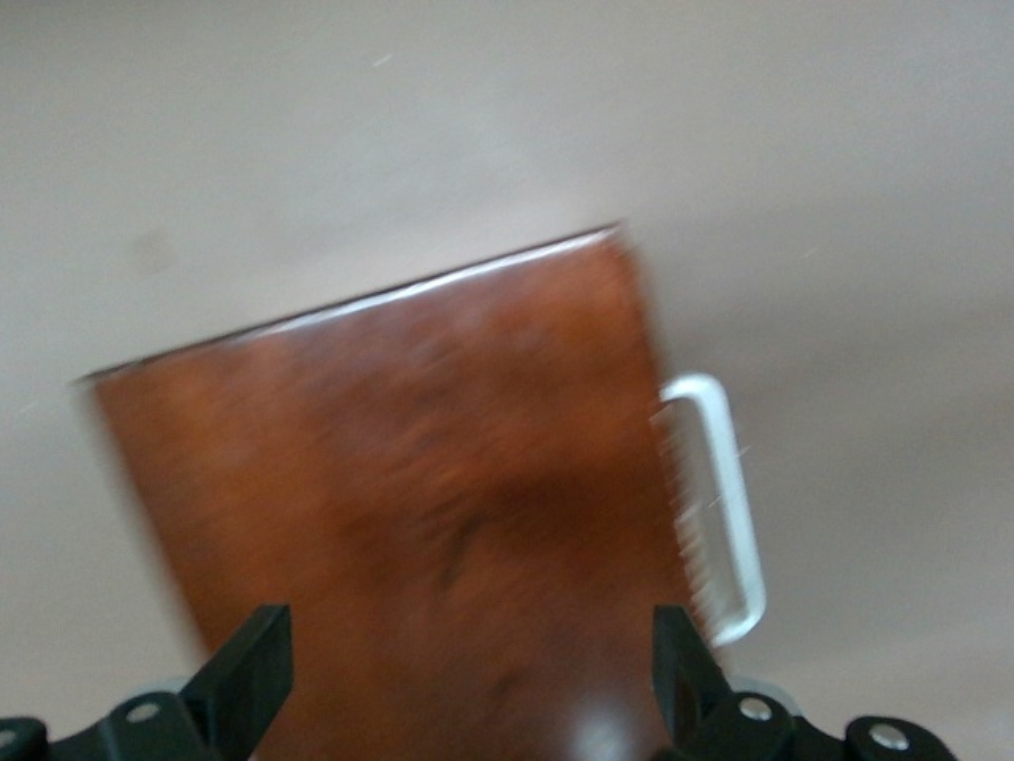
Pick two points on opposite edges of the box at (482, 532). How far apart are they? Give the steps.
Physical span ≈ 25.0 cm
Edge pixels: (188, 615), (676, 478)
Span in pixels = √((676 - 188)² + (615 - 478)²) = 507 px
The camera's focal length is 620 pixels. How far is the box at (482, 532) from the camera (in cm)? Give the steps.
Depth = focal length · physical span / span in pixels = 620 · 25.0 / 507 = 30.6 cm
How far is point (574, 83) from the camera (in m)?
0.447
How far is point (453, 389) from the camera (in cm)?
28.2
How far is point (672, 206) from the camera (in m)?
0.466
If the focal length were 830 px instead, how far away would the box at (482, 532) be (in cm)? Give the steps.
Depth = focal length · physical span / span in pixels = 830 · 25.0 / 507 = 40.9 cm
